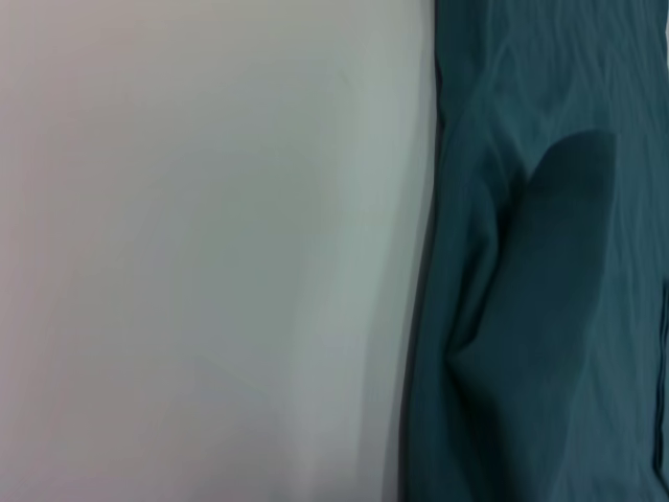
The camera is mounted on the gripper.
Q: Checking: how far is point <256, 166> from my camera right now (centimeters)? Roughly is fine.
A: Its depth is about 16 centimeters.
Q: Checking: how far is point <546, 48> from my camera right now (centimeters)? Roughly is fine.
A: I'd say 36 centimeters.
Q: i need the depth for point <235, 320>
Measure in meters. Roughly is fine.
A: It's roughly 0.15 meters from the lens.
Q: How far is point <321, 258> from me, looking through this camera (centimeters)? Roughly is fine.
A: It's about 18 centimeters away.
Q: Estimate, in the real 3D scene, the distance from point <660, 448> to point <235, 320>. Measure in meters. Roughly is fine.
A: Straight line: 0.33 meters.
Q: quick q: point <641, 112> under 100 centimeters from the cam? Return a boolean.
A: True
